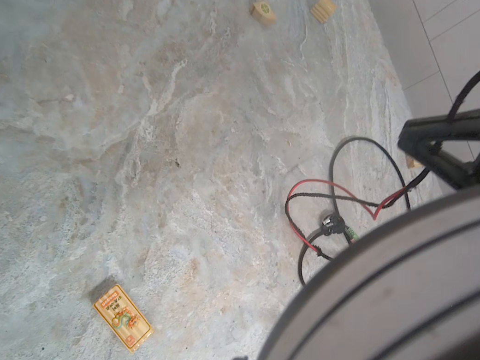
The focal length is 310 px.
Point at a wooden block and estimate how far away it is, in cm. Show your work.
Location: (114, 305)
Opposite edges: (105, 294), (143, 341)
Apparent span = √((143 - 105)² + (341 - 294)²) = 60 px
True span ≈ 5.9 cm
Distance from the camera = focal length × true span / apparent span = 310 × 5.9 / 60 = 30.5 cm
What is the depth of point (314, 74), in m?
0.520
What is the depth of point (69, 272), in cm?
30.3
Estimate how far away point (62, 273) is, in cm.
30.0
